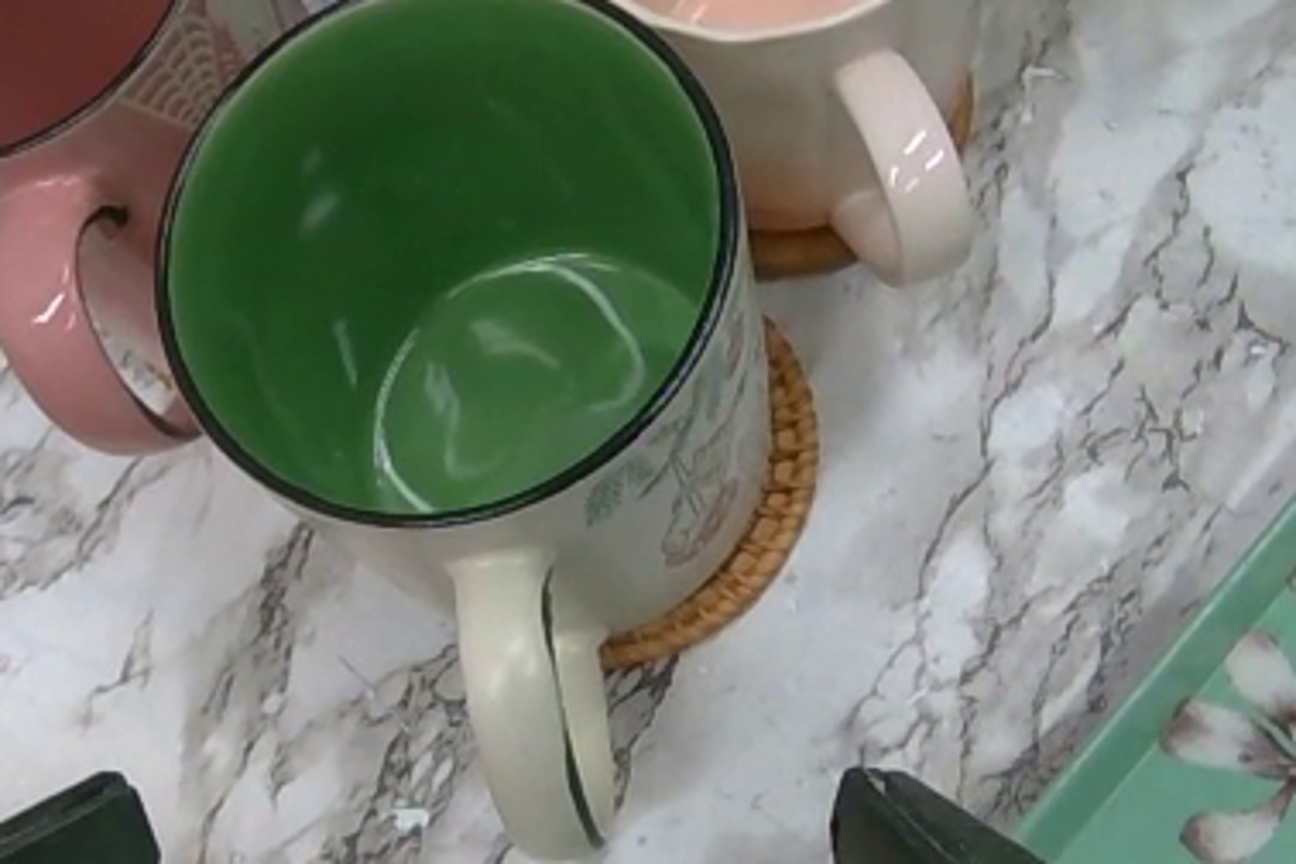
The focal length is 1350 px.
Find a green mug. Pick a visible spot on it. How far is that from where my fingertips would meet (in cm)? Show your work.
Where the fingertips would meet: at (489, 802), depth: about 14.9 cm
Green mug: at (461, 317), depth: about 32.6 cm
Forward = object depth - fingertip depth = 32.6 - 14.9 = 17.7 cm
Right of the fingertips: about -1.5 cm
Down from the fingertips: about -9.5 cm
Distance = sqrt(forward^2 + right^2 + down^2) = sqrt(17.7^2 + (-1.5)^2 + (-9.5)^2) = 20.1 cm
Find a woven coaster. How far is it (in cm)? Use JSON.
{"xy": [790, 488], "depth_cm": 31.8}
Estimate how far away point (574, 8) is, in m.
0.228
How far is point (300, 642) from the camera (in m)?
0.342
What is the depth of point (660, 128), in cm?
23.6
